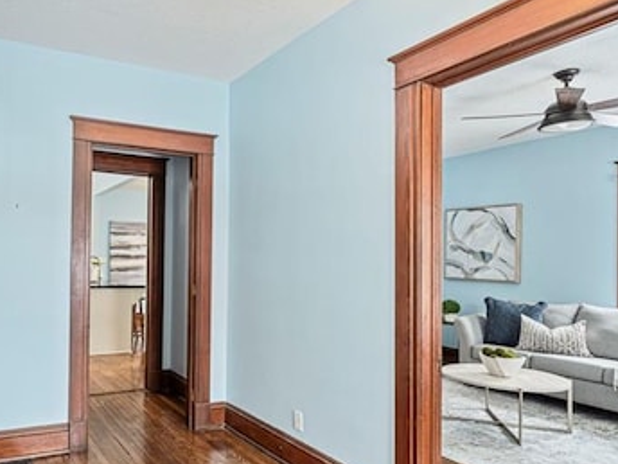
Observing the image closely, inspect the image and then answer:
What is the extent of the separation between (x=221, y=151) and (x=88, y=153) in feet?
3.40

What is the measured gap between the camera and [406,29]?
2.50 meters

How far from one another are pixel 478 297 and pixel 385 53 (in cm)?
497

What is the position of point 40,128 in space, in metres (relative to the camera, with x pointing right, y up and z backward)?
(-1.76, 0.68, -2.99)

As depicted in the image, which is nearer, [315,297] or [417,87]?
[417,87]

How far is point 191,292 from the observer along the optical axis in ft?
12.2

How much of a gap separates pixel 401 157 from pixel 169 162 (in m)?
2.76

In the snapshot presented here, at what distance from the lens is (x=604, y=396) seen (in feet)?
14.8

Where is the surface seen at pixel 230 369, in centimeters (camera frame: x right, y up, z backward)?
(-61, -104, -368)

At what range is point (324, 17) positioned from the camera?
2953 mm

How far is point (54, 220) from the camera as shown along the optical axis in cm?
302

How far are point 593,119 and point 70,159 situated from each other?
12.1 ft

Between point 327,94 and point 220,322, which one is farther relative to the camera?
point 220,322

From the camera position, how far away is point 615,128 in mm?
5704

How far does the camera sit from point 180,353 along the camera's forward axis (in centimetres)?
442

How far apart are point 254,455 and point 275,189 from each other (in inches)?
68.3

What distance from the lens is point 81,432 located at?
2.97 m

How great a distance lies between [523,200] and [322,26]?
4233mm

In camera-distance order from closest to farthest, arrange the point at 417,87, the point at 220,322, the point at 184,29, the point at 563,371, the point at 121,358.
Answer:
the point at 417,87
the point at 184,29
the point at 220,322
the point at 563,371
the point at 121,358

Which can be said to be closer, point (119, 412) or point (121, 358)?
point (119, 412)

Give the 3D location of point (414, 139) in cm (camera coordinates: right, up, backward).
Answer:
(44, 41, -242)

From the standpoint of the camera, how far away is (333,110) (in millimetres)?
2902

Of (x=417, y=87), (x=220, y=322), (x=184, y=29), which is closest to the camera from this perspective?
(x=417, y=87)
